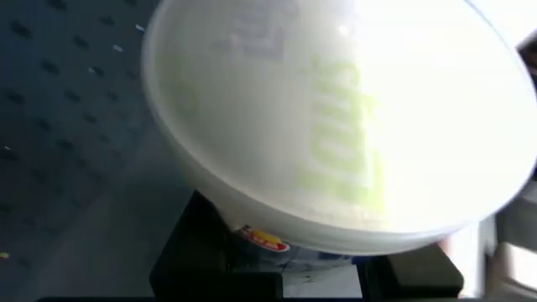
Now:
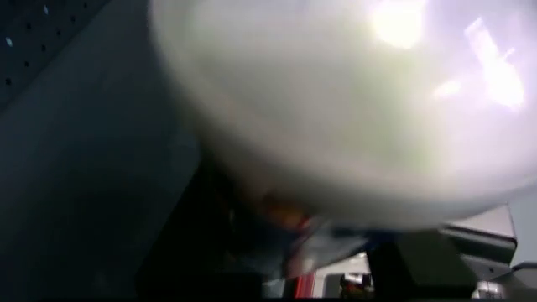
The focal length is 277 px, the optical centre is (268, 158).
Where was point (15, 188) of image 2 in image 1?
[148, 218]
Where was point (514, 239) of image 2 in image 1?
out of view
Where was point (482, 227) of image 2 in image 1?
out of view
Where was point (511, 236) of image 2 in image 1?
out of view
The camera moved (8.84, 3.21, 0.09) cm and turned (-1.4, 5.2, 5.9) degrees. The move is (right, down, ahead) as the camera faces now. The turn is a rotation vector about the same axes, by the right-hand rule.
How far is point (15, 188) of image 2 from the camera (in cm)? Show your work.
Same point in image 1: (148, 218)
Lens distortion: small
Corrected for the turn = (148, 218) rotated by (1.4, -5.2, -5.9) degrees = (125, 227)
Shift in x = 125 - 15 = 110 px
Pixels from centre = 125 - 268 = -143 px
Depth = (focal length * move right - pixels from centre * move ahead) / shift = (277 * 8.84 - (-143) * 0.09) / 110 = (2448.68 - (-12.87)) / 110 = 2461.55 / 110 = 22.4 cm
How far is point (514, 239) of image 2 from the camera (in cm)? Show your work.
Same point in image 1: out of view, so can't triangulate
Depth ≈ 37.4 cm
